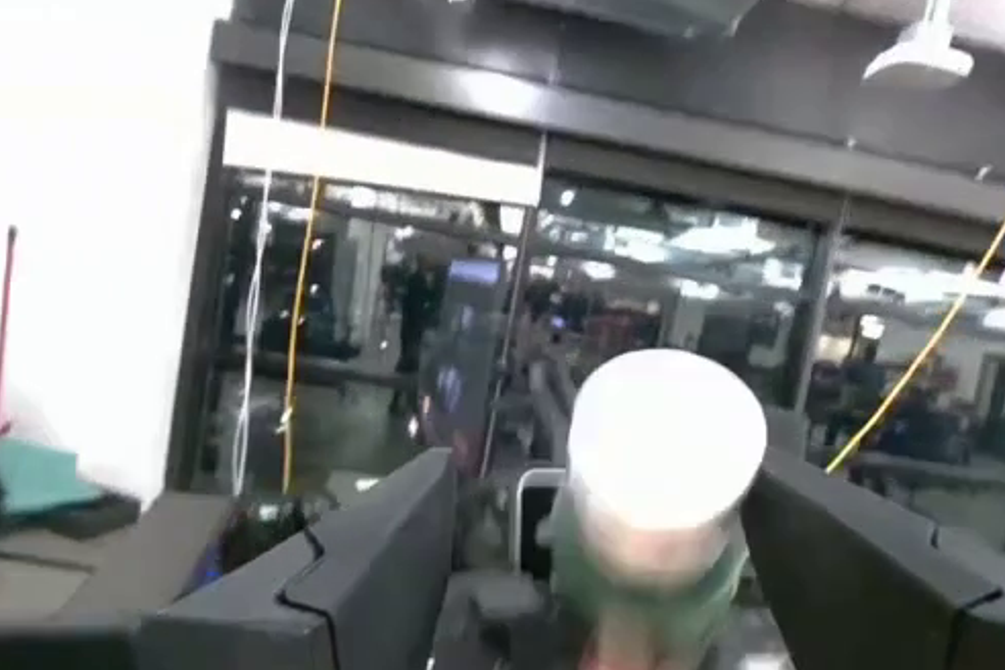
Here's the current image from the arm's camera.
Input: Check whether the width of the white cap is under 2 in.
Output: Yes
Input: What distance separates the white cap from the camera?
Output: 3.8 in
